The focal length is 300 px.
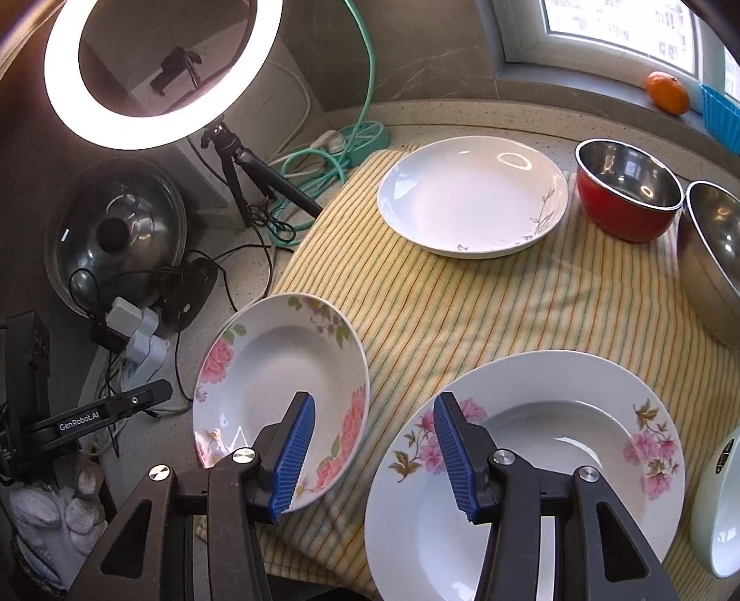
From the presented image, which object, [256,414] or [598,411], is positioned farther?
[256,414]

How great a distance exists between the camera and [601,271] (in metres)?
0.187

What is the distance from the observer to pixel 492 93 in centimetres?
34.7

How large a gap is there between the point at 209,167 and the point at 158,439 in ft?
1.372

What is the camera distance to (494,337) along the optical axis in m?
0.201

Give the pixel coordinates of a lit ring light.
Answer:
(162,66)

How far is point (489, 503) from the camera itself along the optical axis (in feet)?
0.190

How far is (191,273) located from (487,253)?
0.461 meters

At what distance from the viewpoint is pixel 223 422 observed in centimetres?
23.2

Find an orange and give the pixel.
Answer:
[667, 93]

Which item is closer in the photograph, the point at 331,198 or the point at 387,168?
the point at 387,168

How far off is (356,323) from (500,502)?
20.0 centimetres

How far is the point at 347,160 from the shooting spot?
431 mm

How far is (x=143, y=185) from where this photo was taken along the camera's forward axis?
0.436m

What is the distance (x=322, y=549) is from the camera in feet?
0.528

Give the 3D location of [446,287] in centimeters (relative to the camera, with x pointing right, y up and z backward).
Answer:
(6.1, 1.1, -23.2)

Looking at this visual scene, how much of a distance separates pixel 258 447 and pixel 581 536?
9.2 centimetres

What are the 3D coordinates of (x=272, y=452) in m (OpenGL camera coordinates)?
(-0.029, -0.044, -0.076)

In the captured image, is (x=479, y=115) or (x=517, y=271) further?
(x=479, y=115)
